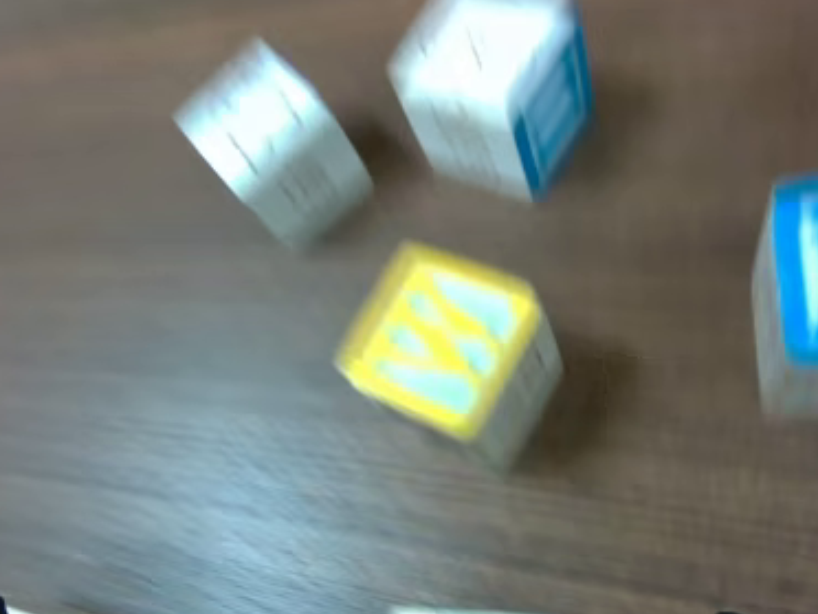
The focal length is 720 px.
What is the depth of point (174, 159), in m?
0.225
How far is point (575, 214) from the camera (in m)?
0.166
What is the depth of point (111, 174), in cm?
23.4
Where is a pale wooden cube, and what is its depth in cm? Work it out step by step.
Location: (262, 130)
Opposite edges: (230, 188), (325, 106)
Size in the image = √((325 − 230)² + (188 − 106)²) = 125 px
Actual size ≈ 3.0 cm
Depth = focal length × actual size ÷ size in the image = 720 × 3.0 ÷ 125 = 17.3 cm
